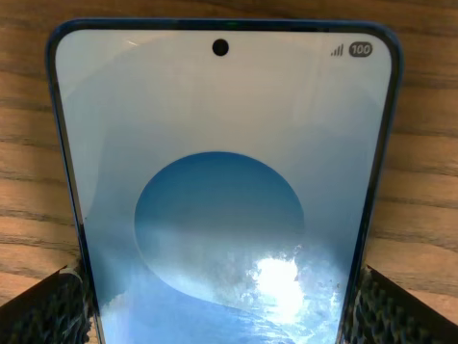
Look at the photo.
displacement to the phone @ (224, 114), fingertip origin, gripper axes
No need to be exact. Spell it out. -> Zero centimetres right; five centimetres up; zero centimetres back.
